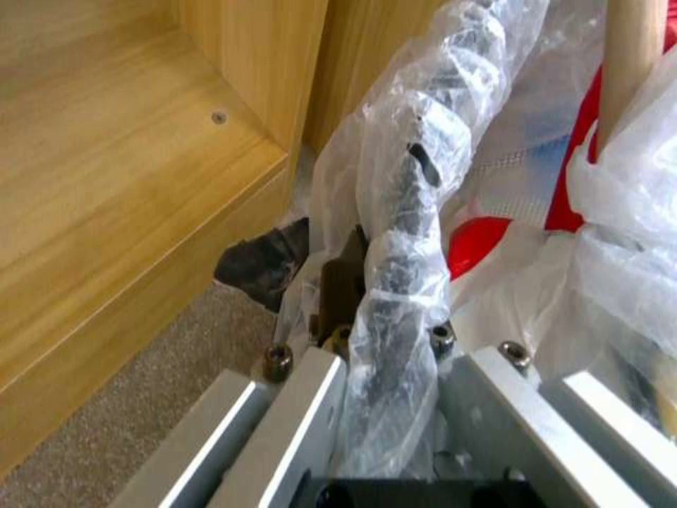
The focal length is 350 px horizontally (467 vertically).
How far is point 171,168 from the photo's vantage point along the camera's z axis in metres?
0.31

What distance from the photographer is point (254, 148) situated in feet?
1.15

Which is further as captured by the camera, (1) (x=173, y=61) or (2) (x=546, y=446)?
(1) (x=173, y=61)

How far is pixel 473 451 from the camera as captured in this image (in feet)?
0.28

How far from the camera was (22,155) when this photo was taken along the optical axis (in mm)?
279

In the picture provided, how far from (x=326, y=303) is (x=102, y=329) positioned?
0.782ft

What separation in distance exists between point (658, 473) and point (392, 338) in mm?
56

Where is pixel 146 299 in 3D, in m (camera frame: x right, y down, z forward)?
(-0.163, 0.028, 0.292)

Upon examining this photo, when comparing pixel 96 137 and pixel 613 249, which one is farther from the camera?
pixel 96 137

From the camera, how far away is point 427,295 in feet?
0.33

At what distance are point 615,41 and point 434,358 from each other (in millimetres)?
100

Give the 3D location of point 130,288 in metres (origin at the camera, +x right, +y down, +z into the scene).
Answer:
(-0.161, 0.019, 0.267)

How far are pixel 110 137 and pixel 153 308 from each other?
123mm

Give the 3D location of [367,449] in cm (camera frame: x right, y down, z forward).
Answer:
(0.8, 3.8, 9.0)

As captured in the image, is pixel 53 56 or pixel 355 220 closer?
pixel 355 220

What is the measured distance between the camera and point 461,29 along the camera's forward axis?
127 mm

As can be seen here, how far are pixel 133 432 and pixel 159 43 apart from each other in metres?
0.30

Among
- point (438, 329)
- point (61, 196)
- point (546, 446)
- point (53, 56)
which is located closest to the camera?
point (546, 446)

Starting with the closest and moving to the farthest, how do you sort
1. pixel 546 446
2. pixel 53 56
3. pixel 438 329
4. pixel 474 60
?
pixel 546 446 < pixel 438 329 < pixel 474 60 < pixel 53 56

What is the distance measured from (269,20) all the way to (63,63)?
208mm

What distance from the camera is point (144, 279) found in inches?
10.85

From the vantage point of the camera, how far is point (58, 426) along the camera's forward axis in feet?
0.95

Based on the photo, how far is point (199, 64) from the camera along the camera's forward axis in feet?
1.25
